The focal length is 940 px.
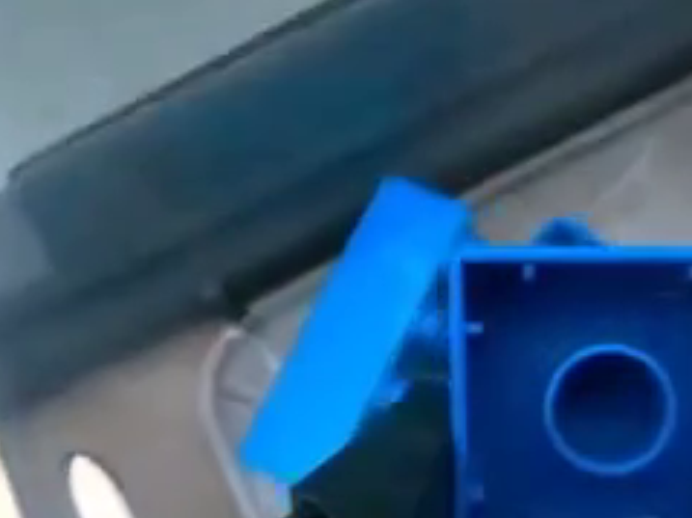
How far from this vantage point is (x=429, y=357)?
17.8 cm

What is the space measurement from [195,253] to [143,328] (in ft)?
0.085

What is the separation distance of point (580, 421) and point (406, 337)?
0.086 metres

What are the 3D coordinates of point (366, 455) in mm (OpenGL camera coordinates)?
(2, -18, -88)

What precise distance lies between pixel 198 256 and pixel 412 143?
0.050 m

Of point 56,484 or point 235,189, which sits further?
point 235,189

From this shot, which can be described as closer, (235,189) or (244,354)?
(235,189)

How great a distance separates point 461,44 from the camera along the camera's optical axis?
182 mm

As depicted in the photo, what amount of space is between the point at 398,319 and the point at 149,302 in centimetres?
5.6

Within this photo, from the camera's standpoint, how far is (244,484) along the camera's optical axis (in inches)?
8.42

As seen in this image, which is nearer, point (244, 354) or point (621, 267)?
point (621, 267)

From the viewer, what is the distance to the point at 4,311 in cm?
15.7

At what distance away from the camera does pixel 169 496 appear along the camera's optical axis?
21.7 centimetres

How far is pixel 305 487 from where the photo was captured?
0.082 meters

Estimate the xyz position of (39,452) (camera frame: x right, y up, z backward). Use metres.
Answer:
(-0.045, -0.029, -0.148)

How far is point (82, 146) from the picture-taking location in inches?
6.24

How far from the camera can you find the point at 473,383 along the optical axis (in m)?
0.095

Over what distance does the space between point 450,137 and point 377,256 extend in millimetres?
35

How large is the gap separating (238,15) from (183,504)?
3.661 feet

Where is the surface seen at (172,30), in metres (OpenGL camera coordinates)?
(-0.219, 0.296, -1.274)

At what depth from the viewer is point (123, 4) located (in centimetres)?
130.0

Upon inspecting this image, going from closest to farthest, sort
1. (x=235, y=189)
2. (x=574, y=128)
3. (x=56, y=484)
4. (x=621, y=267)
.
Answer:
(x=621, y=267), (x=56, y=484), (x=235, y=189), (x=574, y=128)

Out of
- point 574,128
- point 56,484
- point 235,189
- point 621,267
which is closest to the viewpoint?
point 621,267
